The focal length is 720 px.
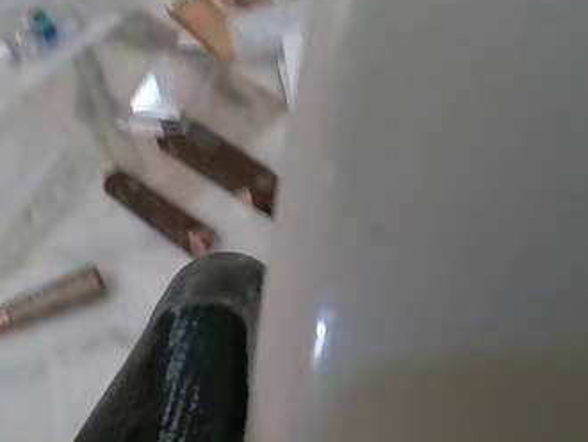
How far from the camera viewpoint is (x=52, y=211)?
0.918 m

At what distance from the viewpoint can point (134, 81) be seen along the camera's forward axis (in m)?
1.040

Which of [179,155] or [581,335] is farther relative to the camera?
[179,155]

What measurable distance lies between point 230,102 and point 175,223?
0.219 meters

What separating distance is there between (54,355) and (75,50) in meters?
0.483

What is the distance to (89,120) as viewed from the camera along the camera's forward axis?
0.998 meters

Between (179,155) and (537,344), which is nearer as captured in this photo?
(537,344)

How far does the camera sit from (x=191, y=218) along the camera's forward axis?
0.908 m

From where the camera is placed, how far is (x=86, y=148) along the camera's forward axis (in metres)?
0.973

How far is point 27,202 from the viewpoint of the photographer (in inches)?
36.36

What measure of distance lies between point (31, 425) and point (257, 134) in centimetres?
47.9

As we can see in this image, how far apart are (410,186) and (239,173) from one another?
2.882 feet

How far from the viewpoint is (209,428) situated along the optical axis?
0.061 meters

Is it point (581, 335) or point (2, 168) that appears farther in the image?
point (2, 168)

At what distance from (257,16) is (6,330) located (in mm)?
564

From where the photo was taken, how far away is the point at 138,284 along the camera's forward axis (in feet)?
2.864

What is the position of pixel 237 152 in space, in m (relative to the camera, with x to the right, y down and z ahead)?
(-0.074, -0.088, 0.943)

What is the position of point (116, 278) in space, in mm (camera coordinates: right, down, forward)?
(-219, 72, 874)

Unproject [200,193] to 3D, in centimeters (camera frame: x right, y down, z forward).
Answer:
(-12.3, -3.5, 94.5)

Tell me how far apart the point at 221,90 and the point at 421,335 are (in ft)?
3.286

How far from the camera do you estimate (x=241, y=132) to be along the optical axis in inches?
39.31
